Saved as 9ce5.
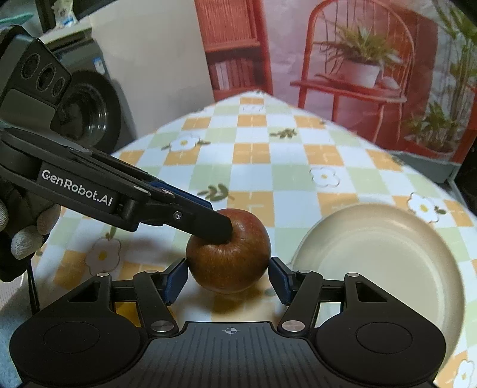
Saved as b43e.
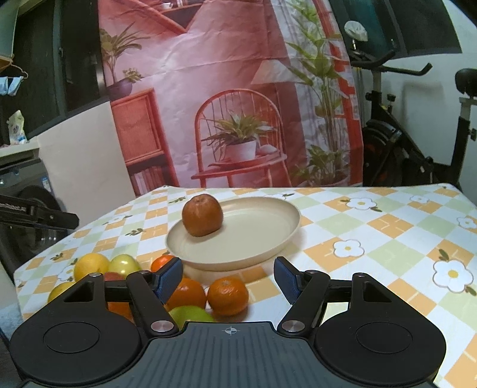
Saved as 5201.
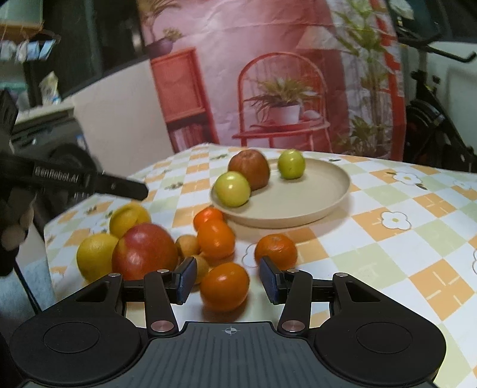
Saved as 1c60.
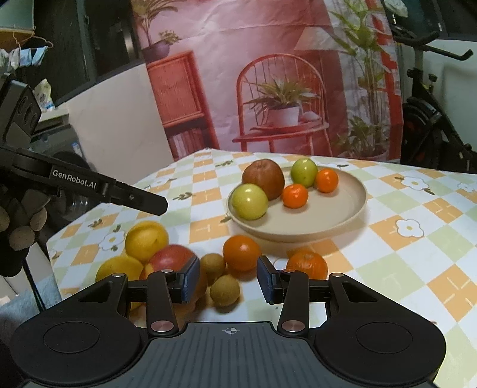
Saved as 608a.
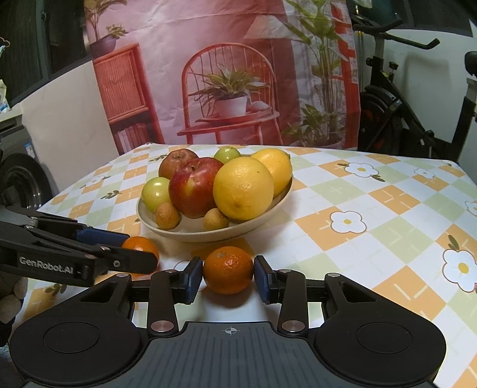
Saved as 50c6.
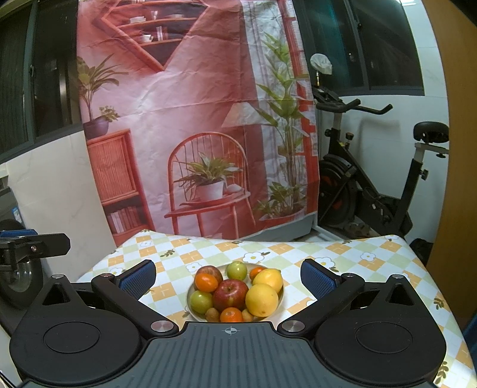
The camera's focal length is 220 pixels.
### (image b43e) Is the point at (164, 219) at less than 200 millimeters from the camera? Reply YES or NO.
NO

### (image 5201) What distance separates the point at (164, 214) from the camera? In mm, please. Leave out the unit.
338

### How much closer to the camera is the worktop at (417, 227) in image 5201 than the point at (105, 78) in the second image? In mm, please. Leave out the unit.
573

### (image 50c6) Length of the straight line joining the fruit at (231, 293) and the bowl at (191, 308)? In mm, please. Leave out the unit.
89

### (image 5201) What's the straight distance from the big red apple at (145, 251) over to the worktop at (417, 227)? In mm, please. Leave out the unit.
282

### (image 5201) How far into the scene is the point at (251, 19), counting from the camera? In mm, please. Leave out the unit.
681

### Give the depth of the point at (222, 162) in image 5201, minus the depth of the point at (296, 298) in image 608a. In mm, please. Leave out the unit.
443

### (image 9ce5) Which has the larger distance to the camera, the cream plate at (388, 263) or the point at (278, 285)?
cream plate at (388, 263)

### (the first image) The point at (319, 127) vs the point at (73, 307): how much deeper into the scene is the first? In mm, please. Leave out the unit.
309

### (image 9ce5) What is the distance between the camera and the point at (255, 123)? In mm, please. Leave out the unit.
391

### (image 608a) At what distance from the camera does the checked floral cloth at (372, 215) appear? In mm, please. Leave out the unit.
205

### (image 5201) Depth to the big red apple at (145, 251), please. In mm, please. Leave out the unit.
170

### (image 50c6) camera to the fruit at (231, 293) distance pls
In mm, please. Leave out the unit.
366

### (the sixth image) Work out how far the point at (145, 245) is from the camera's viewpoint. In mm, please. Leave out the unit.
708

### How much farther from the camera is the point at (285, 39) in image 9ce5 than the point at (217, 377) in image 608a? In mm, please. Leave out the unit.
490

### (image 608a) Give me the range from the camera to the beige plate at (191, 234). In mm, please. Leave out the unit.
192

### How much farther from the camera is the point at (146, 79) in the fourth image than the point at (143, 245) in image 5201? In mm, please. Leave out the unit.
864

